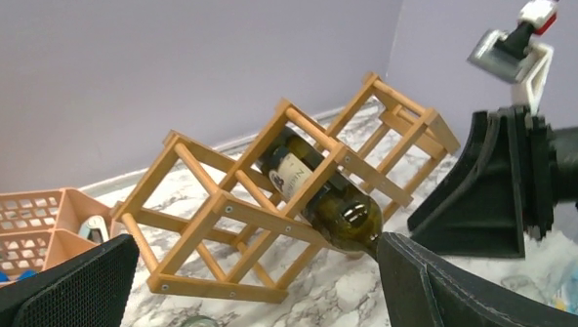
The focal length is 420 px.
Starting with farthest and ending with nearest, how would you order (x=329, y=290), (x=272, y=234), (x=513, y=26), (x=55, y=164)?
(x=513, y=26) > (x=55, y=164) > (x=329, y=290) > (x=272, y=234)

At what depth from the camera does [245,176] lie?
1.784ft

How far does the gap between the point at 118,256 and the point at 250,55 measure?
0.699 m

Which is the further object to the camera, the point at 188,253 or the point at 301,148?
the point at 301,148

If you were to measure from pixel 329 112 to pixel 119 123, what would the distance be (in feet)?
1.544

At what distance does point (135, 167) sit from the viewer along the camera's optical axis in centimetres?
78.1

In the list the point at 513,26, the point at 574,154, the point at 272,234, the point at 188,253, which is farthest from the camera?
the point at 513,26

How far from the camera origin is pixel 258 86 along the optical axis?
0.840 meters

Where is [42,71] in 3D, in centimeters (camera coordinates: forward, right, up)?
(60.0, -35.4, 13.1)

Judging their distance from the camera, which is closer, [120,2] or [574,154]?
[574,154]

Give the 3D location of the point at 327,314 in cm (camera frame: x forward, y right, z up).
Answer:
(57.5, 5.3, -21.0)

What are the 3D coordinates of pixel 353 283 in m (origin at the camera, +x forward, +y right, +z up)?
(0.619, 0.096, -0.178)

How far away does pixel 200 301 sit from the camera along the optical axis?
577 millimetres

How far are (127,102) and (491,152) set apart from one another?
588 mm

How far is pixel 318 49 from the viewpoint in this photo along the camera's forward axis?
0.874 m

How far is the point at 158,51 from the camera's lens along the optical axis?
26.87 inches

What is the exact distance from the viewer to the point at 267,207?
19.75 inches

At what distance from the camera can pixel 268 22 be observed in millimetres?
772

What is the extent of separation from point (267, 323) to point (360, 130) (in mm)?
509

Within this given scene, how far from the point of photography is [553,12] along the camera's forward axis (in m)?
0.291

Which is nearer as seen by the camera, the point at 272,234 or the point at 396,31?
the point at 272,234

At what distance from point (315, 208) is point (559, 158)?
0.877 ft

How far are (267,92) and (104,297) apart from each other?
0.768 m
